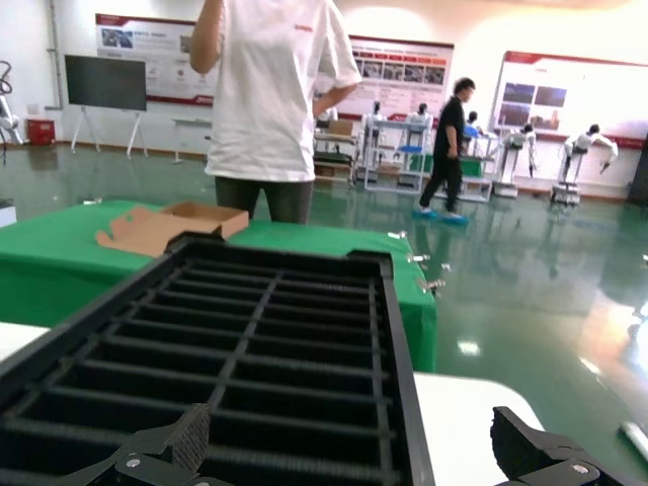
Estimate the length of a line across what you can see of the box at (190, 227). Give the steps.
Actual size: about 44.4 cm
Edges: (96, 237), (248, 221)
Apparent size = sqrt((248 - 96)^2 + (237 - 221)^2) = 153 px
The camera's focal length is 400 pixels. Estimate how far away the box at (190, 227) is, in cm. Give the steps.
Depth = focal length * actual size / apparent size = 400 * 44.4 / 153 = 116.1 cm
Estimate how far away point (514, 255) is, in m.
3.726
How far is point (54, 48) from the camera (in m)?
6.873
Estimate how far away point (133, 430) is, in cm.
31.3
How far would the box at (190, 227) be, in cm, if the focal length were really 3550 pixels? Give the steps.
Depth = focal length * actual size / apparent size = 3550 * 44.4 / 153 = 1030.2 cm
